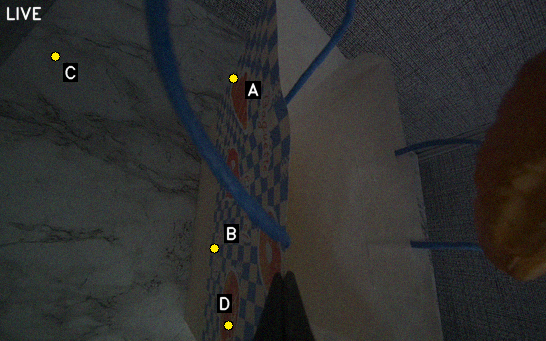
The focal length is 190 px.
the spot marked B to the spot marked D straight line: 6.9 cm
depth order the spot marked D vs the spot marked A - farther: the spot marked A
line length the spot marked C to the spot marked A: 28.9 cm
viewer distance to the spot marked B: 19.0 cm
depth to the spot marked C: 26.2 cm
